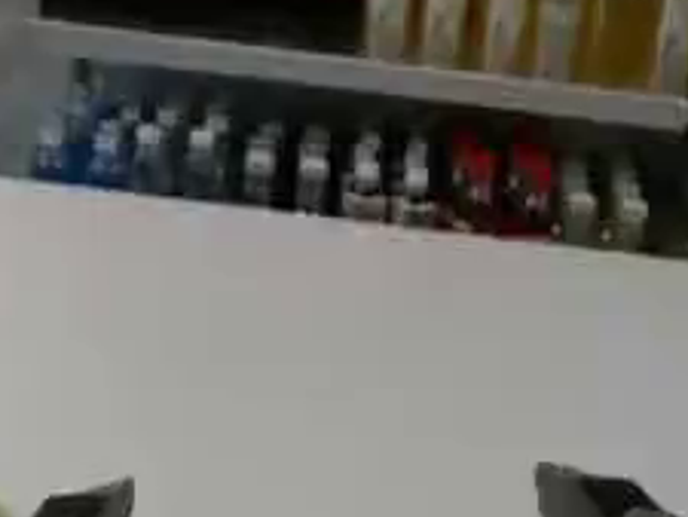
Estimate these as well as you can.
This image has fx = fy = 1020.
At what distance from the camera does pixel column 551, row 353 appear? Don't use digits.
=> Fifty centimetres
Pick the farther one: pixel column 62, row 160 or pixel column 120, row 386.
=> Pixel column 62, row 160
Now determine: pixel column 13, row 368 or pixel column 683, row 227, which is farther from the camera?
=> Pixel column 683, row 227
How far is it from pixel column 120, row 386 over to pixel column 62, row 160? Don't use digits.
=> One hundred three centimetres
I'm wondering how far pixel column 683, row 227 is from pixel column 148, row 435. Don't use digits.
=> One hundred five centimetres
